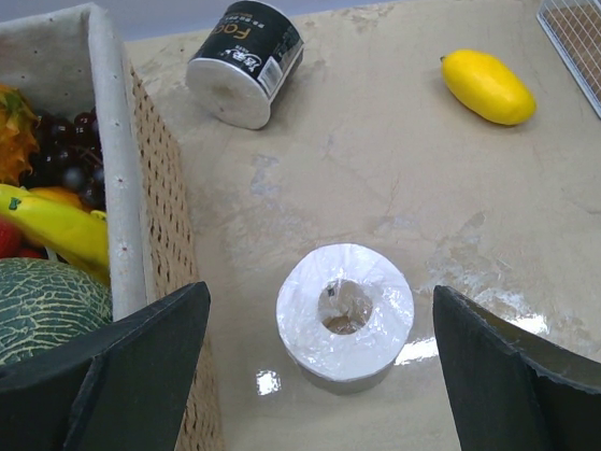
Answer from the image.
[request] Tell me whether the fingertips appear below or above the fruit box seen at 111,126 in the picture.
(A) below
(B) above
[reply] (A) below
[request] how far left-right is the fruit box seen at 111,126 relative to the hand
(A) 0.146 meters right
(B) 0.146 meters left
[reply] (B) 0.146 meters left
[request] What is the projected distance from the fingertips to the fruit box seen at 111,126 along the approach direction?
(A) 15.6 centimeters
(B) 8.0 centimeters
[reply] (A) 15.6 centimeters
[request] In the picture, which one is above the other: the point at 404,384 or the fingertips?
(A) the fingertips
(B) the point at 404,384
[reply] (A) the fingertips
